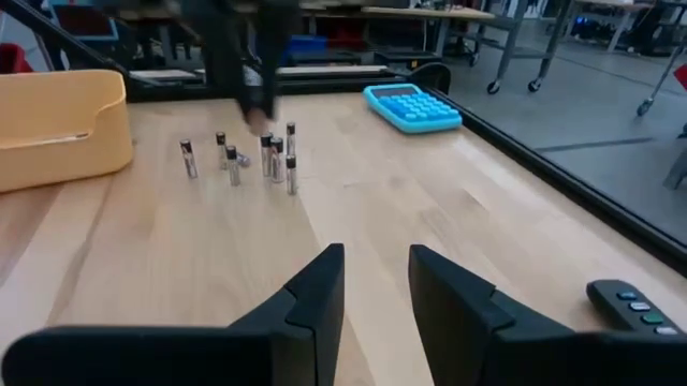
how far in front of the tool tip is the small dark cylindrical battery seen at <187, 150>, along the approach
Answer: 0.262 m.
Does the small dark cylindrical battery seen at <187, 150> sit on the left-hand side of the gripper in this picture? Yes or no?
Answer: Yes.
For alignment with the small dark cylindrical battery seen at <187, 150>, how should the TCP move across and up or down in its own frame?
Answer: Left by 0.177 m; down by 0.029 m.
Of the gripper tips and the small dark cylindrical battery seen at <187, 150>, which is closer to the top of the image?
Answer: The small dark cylindrical battery seen at <187, 150>.
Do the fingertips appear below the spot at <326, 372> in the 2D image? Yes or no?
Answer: No.
